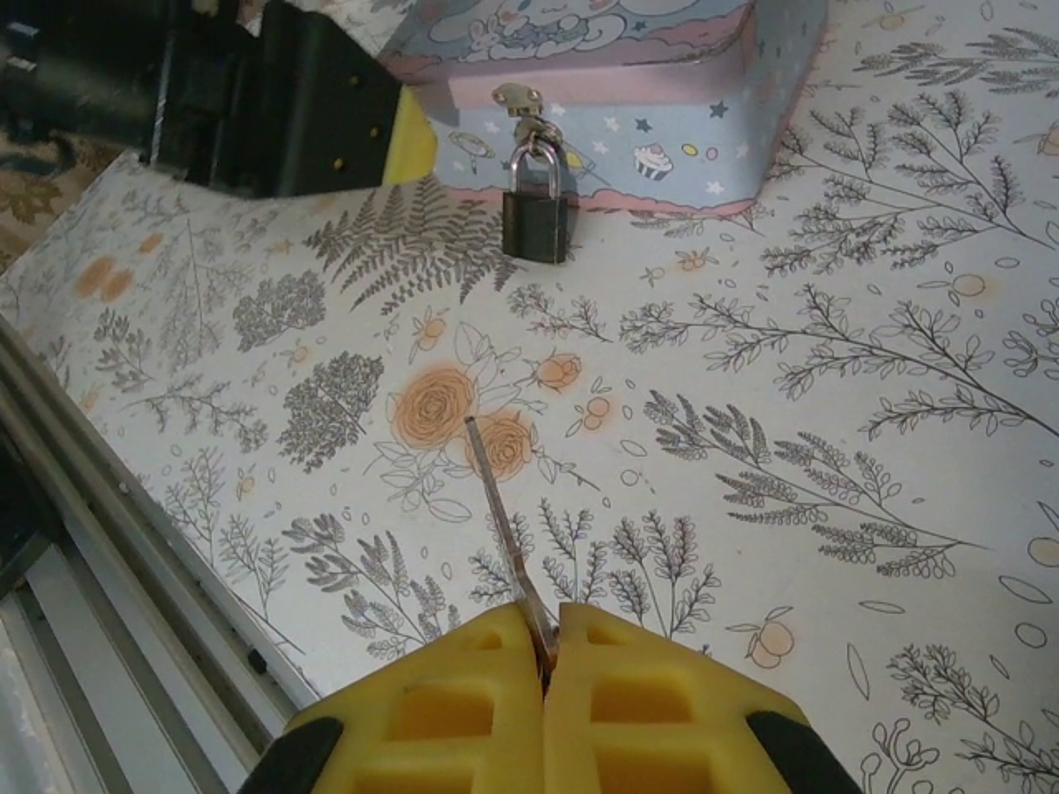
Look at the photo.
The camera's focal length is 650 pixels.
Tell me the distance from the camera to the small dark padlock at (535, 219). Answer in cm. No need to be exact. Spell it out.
twenty-eight centimetres
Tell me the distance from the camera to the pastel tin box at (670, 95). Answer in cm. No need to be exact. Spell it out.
twenty-two centimetres
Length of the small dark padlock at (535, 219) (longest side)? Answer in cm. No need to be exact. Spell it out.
five centimetres
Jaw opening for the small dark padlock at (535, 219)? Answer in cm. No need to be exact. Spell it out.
three centimetres
